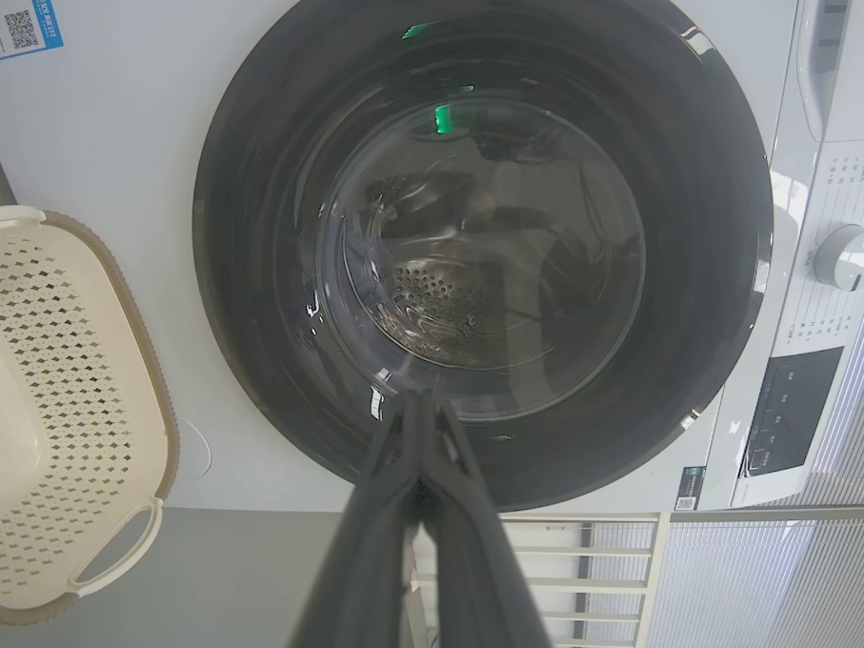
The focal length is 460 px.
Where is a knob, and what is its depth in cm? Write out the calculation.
Pixel: (849, 259)
Endpoints: (839, 289), (860, 227)
Size in pixels = sqrt((860 - 839)^2 + (289 - 227)^2) = 65 px
Real size: about 5.3 cm
Distance = focal length * real size / size in pixels = 460 * 5.3 / 65 = 37.5 cm
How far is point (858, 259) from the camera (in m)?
0.373
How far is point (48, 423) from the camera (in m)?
0.468
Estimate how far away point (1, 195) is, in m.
0.436
